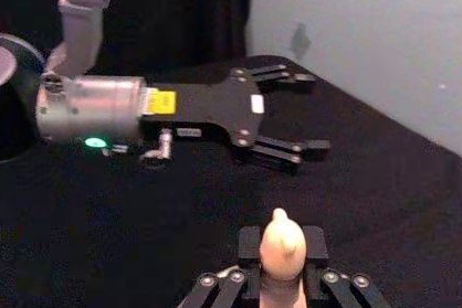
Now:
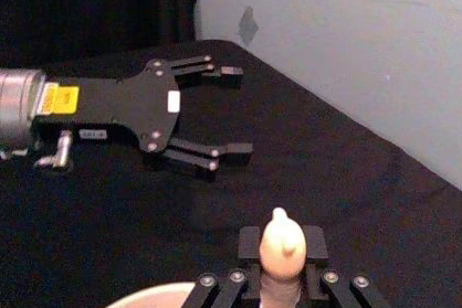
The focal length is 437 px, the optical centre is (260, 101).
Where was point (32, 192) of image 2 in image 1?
[119, 190]
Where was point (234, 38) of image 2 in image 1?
[287, 53]
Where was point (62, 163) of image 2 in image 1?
[166, 156]
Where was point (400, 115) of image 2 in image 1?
[456, 122]
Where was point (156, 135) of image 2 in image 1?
[244, 132]
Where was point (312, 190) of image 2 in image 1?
[374, 191]
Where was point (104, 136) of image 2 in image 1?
[198, 134]
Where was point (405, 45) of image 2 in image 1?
[459, 55]
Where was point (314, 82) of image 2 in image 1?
[368, 93]
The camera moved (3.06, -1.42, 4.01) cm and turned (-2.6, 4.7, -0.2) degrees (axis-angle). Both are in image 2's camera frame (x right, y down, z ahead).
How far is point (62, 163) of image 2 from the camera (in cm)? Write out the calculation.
Same point in image 1: (166, 156)
Lens distortion: small
Corrected for the turn = (166, 156) rotated by (2.6, -4.7, 0.2) degrees = (128, 137)
Parallax in x = 128 - 62 = 66 px
Pixels from centre = 128 - 260 = -132 px
Depth = (focal length * move right - pixels from centre * move ahead) / parallax = (437 * 3.06 - (-132) * 4.01) / 66 = (1337.22 - (-529.32)) / 66 = 1866.54 / 66 = 28.3 cm
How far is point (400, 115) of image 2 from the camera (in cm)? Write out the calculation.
Same point in image 1: (456, 122)
Lens distortion: small
Corrected for the turn = (456, 122) rotated by (2.6, -4.7, 0.2) degrees = (414, 102)
Parallax in x = 414 - 400 = 14 px
Pixels from centre = 414 - 260 = 154 px
Depth = (focal length * move right - pixels from centre * move ahead) / parallax = (437 * 3.06 - 154 * 4.01) / 14 = (1337.22 - 617.54) / 14 = 719.68 / 14 = 51.4 cm
